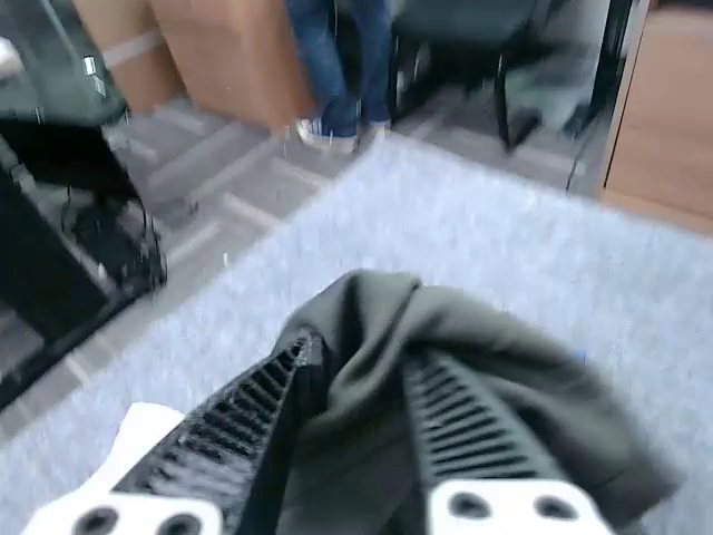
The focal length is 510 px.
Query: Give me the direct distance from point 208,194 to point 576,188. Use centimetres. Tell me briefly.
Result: Approximately 111 centimeters.
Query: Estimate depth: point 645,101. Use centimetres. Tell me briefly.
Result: Roughly 104 centimeters.
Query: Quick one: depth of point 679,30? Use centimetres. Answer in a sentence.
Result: It's about 92 centimeters away.
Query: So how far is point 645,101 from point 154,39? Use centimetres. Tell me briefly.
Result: approx 180 centimeters
